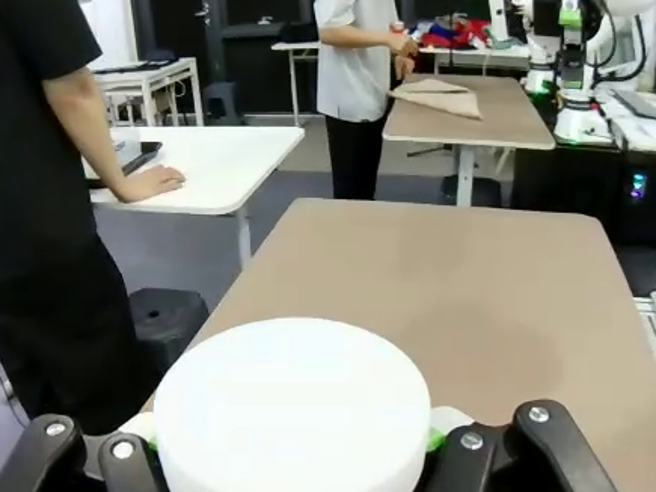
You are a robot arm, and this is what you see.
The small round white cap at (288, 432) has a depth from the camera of 10 cm.
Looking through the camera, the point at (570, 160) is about 184 cm away.
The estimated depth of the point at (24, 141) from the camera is 86 cm.
